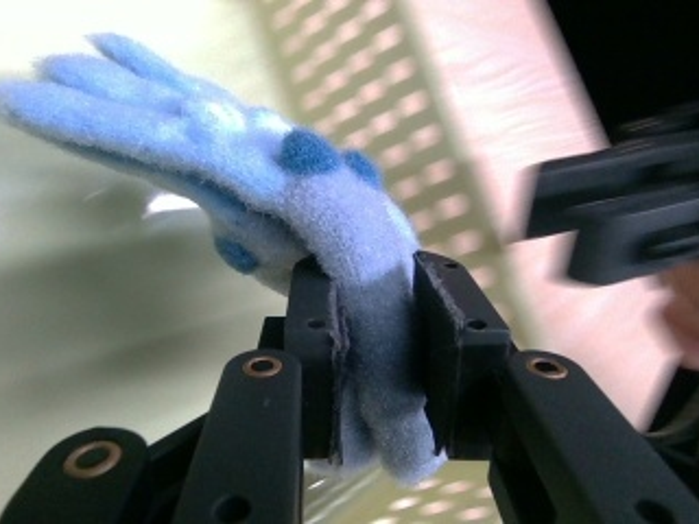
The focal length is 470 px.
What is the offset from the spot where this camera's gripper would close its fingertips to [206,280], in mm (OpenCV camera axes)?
(-63, 1, 71)

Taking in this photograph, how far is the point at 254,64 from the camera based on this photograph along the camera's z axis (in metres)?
0.234

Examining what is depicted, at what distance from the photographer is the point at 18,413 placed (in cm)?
13.3

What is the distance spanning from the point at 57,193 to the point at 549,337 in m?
0.323

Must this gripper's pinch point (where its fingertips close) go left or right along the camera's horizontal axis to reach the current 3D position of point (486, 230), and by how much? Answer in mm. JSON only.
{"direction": "right", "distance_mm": 45}

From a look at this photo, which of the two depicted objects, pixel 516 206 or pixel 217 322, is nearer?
pixel 217 322

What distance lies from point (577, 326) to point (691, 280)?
210 mm

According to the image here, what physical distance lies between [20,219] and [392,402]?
0.133 metres

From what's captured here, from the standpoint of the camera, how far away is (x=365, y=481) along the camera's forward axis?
0.200 metres

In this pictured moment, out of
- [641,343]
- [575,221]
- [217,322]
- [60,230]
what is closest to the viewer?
[575,221]

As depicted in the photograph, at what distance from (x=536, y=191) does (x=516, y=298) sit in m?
0.050

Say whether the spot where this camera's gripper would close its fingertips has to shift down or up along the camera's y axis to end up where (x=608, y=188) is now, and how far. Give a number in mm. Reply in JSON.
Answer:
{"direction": "up", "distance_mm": 30}

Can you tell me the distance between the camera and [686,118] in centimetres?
17.5

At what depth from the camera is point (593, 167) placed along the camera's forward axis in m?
0.146

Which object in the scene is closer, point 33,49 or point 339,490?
point 33,49

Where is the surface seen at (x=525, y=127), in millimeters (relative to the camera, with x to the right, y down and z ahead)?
(164, -126, 447)

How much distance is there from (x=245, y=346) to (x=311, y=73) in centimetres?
13.3

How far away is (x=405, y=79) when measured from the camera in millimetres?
196

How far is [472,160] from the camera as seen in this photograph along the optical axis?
18.3cm

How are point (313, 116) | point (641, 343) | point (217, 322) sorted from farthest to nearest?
point (641, 343) > point (313, 116) > point (217, 322)

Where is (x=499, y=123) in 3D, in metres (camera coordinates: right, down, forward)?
(0.128, -0.119, 0.409)

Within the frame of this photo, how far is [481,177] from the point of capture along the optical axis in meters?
0.182

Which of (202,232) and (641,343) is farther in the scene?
(641,343)

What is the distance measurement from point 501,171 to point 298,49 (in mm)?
215

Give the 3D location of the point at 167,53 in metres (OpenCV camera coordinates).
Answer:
(-0.079, -0.090, 0.201)

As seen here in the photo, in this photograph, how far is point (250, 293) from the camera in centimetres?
19.5

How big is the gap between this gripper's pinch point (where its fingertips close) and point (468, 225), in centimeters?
8.7
